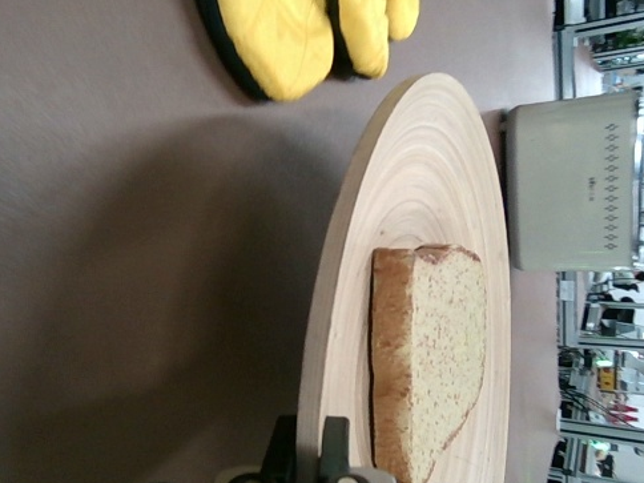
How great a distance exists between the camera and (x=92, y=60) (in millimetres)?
180

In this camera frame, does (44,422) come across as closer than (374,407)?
Yes

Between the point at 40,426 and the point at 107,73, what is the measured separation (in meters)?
0.12

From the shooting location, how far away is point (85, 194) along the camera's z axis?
0.18m

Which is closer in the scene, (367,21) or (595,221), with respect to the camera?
(367,21)

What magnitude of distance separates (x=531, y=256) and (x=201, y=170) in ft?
2.12

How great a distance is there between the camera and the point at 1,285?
152 millimetres

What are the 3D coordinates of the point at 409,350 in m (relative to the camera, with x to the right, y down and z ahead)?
(0.038, 0.047, 0.219)

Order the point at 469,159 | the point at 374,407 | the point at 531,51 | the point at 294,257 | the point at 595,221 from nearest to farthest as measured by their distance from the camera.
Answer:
the point at 374,407 → the point at 294,257 → the point at 469,159 → the point at 595,221 → the point at 531,51

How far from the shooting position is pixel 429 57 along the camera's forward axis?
47.6 centimetres

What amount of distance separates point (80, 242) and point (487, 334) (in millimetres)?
277

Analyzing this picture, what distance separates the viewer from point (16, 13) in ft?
0.52

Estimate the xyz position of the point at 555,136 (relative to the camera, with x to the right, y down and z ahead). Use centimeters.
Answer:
(32.0, -14.4, 70.0)

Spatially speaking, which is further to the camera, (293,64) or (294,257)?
(294,257)

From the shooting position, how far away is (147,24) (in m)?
0.20

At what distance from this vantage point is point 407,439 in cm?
21.6

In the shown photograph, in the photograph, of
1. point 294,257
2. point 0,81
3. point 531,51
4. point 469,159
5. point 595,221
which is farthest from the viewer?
point 531,51

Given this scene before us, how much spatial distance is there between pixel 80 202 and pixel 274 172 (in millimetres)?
110

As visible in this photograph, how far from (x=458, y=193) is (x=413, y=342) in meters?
0.12

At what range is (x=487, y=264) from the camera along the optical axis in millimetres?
357

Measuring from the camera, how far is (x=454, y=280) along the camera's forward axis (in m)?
0.27

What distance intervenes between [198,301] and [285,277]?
63mm

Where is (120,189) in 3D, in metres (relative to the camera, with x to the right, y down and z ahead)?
(-0.072, -0.018, 0.188)
